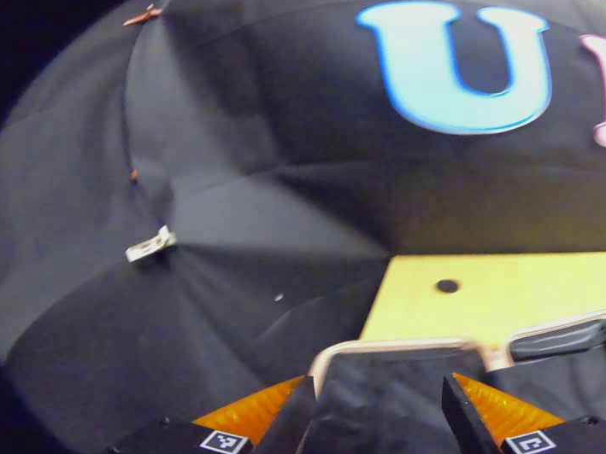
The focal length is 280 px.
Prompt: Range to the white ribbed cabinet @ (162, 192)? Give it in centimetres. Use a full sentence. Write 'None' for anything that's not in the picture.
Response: None

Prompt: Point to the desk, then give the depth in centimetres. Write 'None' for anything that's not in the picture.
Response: (561, 285), 36.6 cm

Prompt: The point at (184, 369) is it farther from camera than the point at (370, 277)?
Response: Nope

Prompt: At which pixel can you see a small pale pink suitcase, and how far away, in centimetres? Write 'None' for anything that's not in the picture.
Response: None

